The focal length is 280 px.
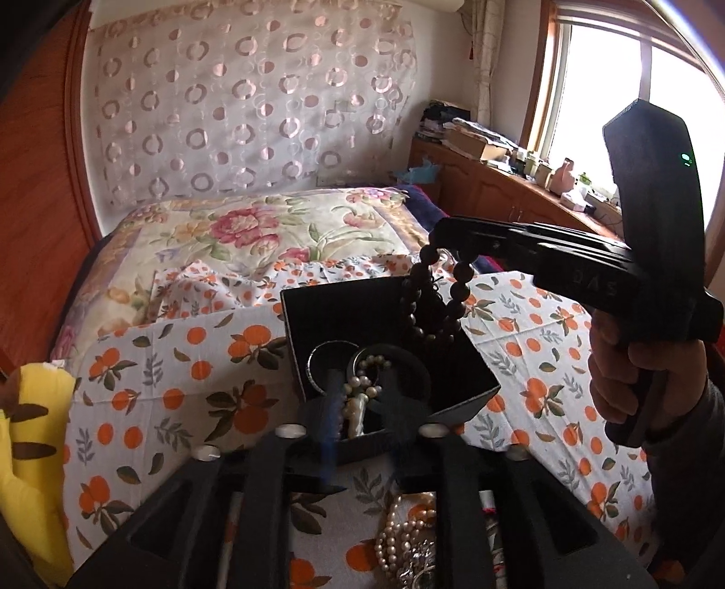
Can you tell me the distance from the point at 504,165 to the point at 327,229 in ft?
4.052

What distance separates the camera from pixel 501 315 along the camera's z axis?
12.22 inches

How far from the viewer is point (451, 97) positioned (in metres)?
1.696

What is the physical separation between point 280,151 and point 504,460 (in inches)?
79.67

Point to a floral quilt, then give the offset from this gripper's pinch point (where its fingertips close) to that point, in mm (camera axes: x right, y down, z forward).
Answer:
(254, 236), offset (-371, -284, 759)

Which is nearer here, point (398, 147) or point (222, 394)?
point (222, 394)

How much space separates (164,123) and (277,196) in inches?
43.89

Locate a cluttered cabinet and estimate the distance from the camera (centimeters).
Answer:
(498, 181), 132.6 centimeters

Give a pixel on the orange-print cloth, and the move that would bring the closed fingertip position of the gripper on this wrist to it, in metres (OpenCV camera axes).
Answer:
(181, 385), offset (-0.154, 0.031, 0.064)

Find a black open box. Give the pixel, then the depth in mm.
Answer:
(471, 389), 191 mm

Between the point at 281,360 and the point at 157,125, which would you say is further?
the point at 157,125

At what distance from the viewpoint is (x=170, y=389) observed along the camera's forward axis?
0.190 m

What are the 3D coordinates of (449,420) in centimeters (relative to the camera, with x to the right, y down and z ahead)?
(5.8, 7.5, 17.1)

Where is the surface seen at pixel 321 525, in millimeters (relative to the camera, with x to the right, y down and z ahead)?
(-27, 140, 138)

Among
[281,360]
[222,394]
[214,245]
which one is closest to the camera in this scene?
[222,394]

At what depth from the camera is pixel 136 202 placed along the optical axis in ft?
4.493

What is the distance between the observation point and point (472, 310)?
1.017 ft

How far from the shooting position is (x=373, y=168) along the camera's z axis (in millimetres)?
1947

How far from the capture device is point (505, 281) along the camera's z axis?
14.43 inches

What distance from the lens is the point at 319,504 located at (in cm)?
15.0

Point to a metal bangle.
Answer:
(316, 362)

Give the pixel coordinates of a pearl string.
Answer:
(362,389)

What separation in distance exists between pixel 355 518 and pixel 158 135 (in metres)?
2.083
